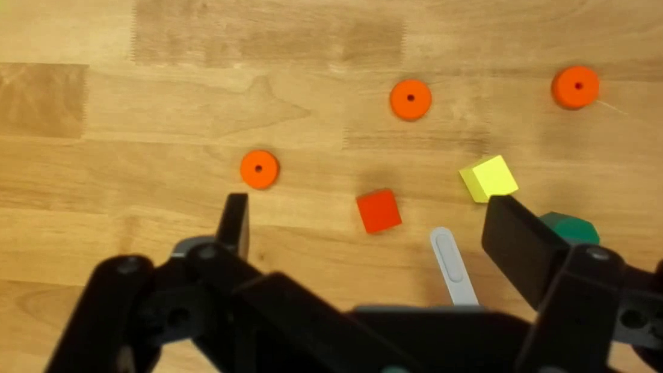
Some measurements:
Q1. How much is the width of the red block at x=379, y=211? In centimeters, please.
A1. 3 centimeters.

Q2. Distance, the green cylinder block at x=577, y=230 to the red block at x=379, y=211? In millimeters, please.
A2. 163 millimeters.

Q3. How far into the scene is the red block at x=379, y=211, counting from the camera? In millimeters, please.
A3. 397 millimeters.

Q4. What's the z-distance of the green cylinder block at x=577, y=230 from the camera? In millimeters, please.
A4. 370 millimeters.

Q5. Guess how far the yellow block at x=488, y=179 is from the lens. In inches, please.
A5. 15 inches.

